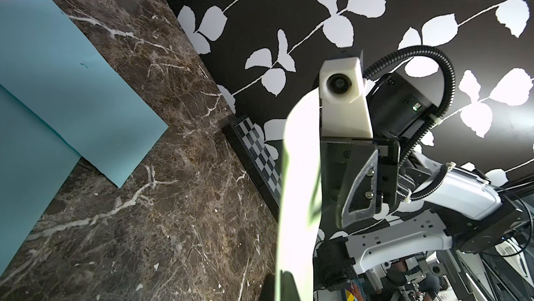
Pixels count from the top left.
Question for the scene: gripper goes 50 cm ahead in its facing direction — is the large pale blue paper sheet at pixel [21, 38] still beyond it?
No.
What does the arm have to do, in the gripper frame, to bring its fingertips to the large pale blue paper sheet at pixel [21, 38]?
Left by 27.7 cm / up by 7.8 cm / forward by 21.4 cm.
